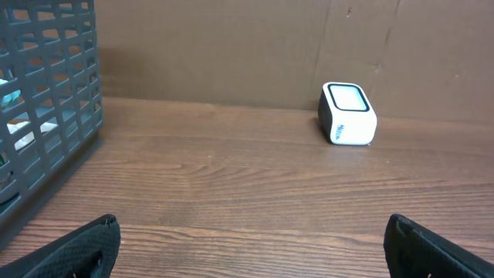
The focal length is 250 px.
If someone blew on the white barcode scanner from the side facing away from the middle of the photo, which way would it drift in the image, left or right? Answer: left
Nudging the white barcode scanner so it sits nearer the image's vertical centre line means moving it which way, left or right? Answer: left
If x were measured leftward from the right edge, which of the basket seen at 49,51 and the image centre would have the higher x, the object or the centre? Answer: the object
